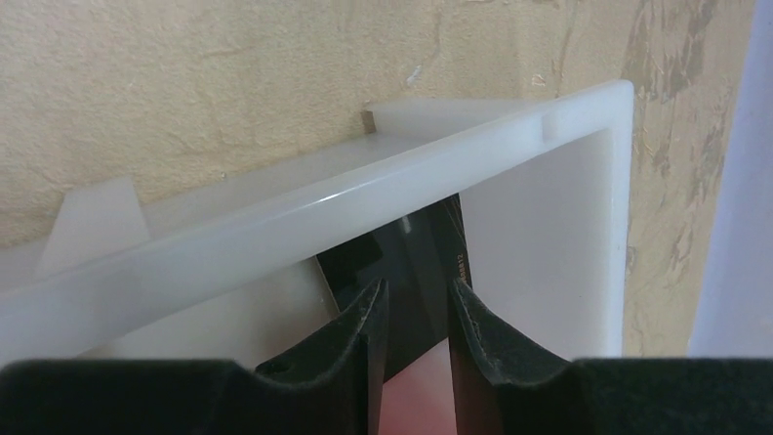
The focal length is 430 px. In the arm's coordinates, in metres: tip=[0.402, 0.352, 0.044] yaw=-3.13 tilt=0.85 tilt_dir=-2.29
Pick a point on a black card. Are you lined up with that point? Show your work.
Black card: at (419, 245)
Going straight down, the gripper lands at: (384, 267)
Error right in the image ≈ 0.017 m
Error up in the image ≈ 0.006 m
Image right, in the arm's axes = (cos(yaw), sin(yaw)) = (cos(-3.13), sin(-3.13)) = (-1.000, -0.012)
Image up, in the arm's axes = (-sin(yaw), cos(yaw)) = (0.012, -1.000)
Move = error right · image right + error up · image up = 0.017 · (-1.000, -0.012) + 0.006 · (0.012, -1.000) = (-0.017, -0.006) m
Goal = tip + move = (0.402, 0.352) + (-0.017, -0.006) = (0.385, 0.346) m
Length of the move = √((-0.017)² + (-0.006)²) = 0.018 m
Lined up (within 0.02 m)? 0.018 < 0.02, so yes
